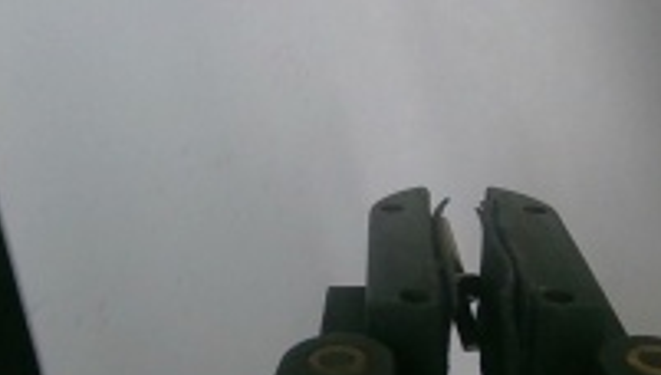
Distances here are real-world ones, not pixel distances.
### What's the spatial distance between point (642, 93) and point (580, 314)?
Looks like 0.095 metres.

### Checking: how far is point (580, 314) from my camera right now?
It's 0.077 metres away.

### Point (623, 199) is how far from point (514, 21)?
Around 0.047 metres, point to point.

